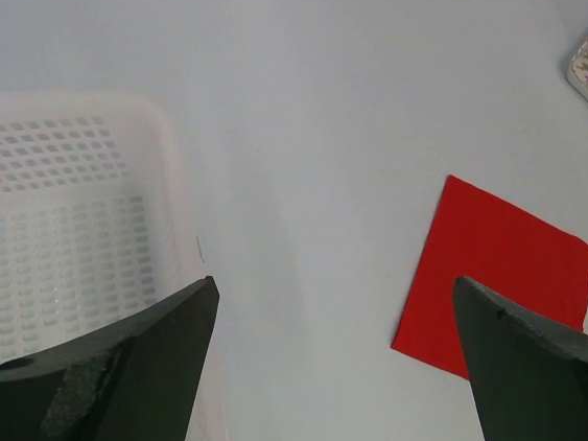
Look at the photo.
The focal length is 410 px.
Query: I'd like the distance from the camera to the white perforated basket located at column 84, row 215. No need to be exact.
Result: Depth: 36 cm.
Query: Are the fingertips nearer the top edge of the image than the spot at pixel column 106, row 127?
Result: No.
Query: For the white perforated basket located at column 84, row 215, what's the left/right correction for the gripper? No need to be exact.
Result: Roughly 22 cm left.
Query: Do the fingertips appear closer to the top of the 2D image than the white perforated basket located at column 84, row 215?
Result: No.
